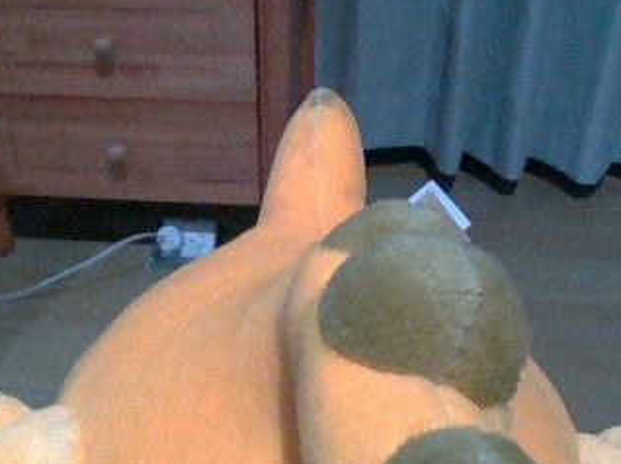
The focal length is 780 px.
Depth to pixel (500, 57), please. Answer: roughly 1285 millimetres
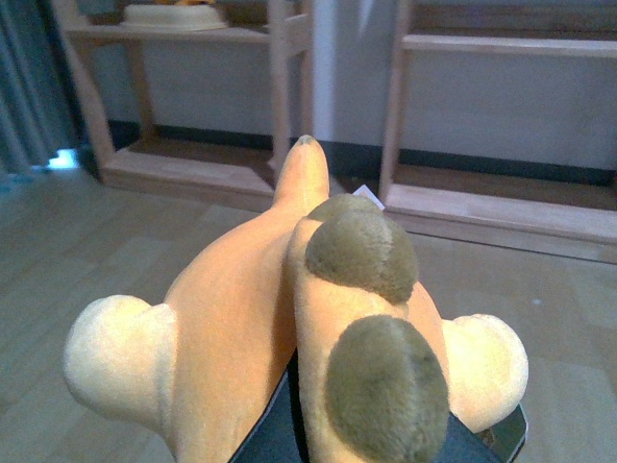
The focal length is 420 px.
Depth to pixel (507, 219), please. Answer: roughly 1061 millimetres
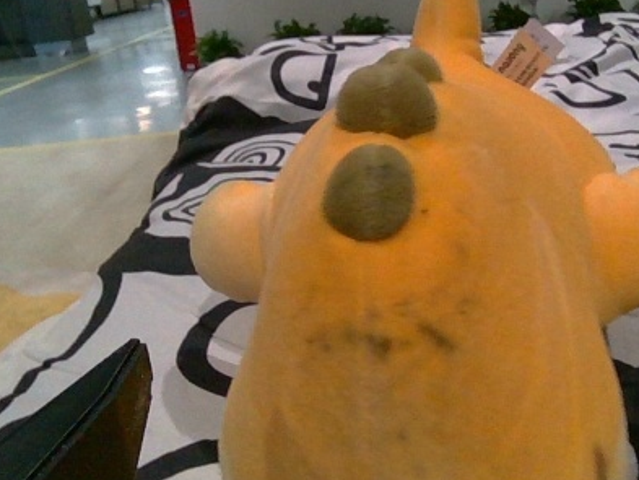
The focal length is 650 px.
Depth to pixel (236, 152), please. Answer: roughly 630 millimetres
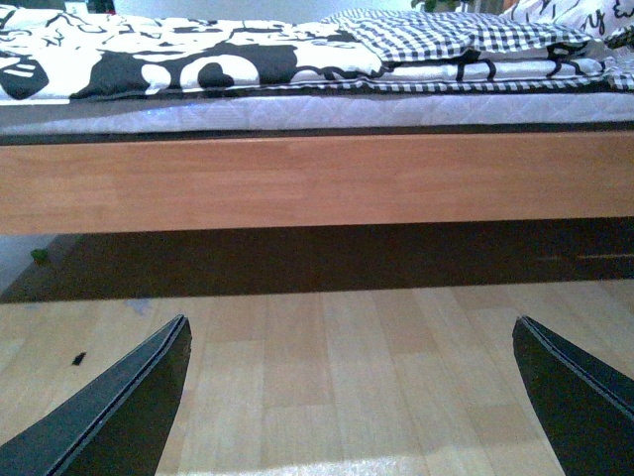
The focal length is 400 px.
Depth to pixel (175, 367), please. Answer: roughly 91 millimetres
